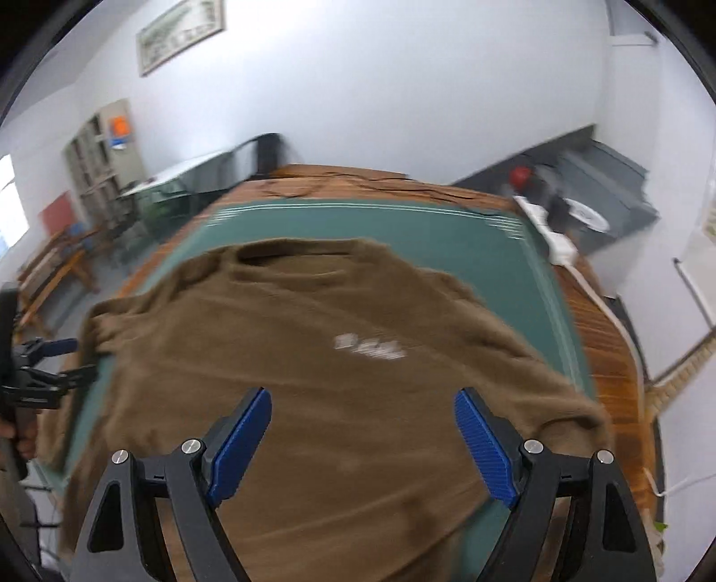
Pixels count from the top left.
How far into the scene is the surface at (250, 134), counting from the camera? 70.7 in from the camera.
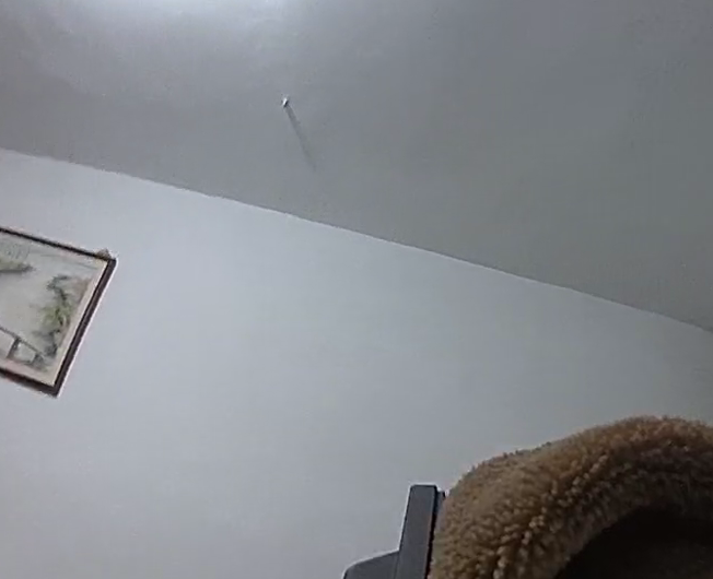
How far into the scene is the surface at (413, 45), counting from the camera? 80.4 in from the camera.
